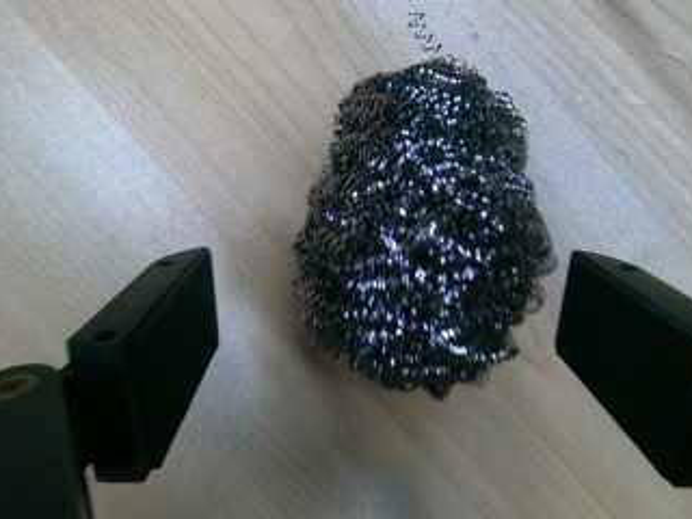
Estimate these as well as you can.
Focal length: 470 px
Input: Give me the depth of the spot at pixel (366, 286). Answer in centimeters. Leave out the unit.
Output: 8.1
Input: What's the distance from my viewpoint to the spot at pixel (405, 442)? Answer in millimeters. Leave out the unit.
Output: 133
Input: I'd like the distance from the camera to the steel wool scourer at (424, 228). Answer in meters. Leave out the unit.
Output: 0.079
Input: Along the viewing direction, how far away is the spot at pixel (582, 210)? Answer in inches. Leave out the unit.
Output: 5.0
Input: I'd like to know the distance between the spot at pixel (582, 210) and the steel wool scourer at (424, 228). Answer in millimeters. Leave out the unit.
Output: 70
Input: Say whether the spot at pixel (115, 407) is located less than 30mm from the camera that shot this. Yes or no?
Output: No
